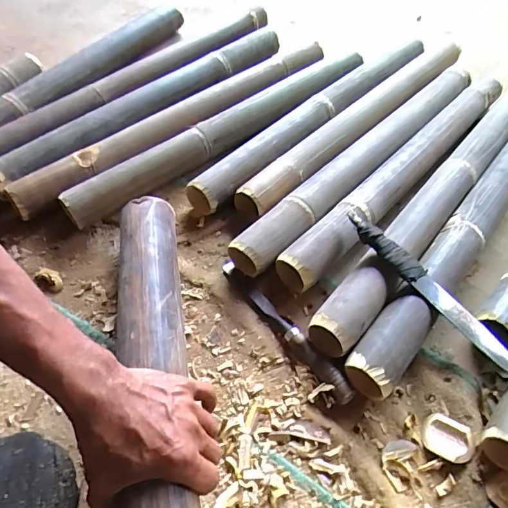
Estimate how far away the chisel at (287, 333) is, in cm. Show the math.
Opposite edges: (224, 263), (350, 399)
Actual size ≈ 24.3 cm
Apparent size = √((350 − 224)² + (399 − 263)²) = 185 px
Focal length ≈ 430 px
Depth = focal length × actual size / apparent size = 430 × 24.3 / 185 = 56.5 cm
